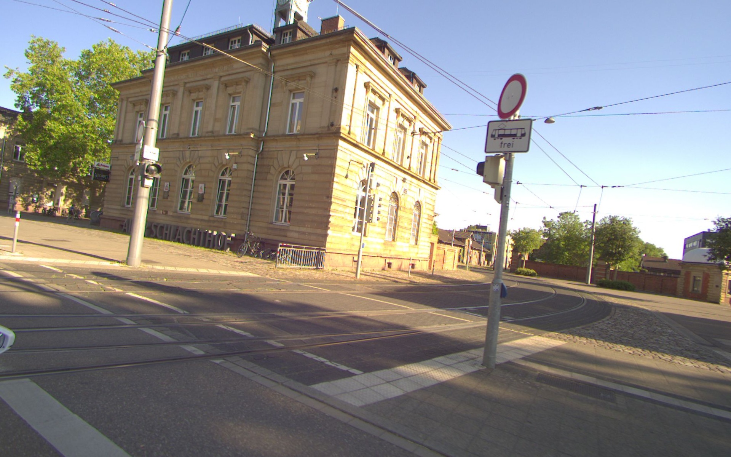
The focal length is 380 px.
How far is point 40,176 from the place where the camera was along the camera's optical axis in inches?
1803

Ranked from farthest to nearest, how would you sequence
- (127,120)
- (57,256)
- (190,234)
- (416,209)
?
(127,120)
(416,209)
(190,234)
(57,256)

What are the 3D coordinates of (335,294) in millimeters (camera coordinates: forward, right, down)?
(10487, -870, 1491)

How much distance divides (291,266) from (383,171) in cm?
745

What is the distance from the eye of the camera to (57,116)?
38.2 m

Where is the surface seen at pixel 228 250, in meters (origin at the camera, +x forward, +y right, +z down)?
(18.94, -6.98, 0.57)

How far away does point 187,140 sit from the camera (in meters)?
21.7

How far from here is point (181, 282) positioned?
30.1ft

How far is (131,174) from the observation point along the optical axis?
2690cm

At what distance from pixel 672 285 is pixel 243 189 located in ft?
144

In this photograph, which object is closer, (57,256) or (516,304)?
(57,256)

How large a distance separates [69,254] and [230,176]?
1045cm

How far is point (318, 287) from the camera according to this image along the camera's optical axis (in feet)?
37.0

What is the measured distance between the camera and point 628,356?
690 cm

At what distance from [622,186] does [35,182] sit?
59.2 metres

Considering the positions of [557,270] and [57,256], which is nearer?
[57,256]

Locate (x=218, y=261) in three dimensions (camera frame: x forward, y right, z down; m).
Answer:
(14.80, -5.84, 0.85)

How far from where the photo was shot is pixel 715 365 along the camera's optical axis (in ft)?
23.2

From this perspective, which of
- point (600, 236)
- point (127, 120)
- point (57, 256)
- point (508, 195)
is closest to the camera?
point (508, 195)

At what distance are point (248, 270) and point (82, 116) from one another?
39.5m

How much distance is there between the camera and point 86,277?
8169 mm

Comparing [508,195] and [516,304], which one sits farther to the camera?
[516,304]

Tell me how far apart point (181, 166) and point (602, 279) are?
160ft
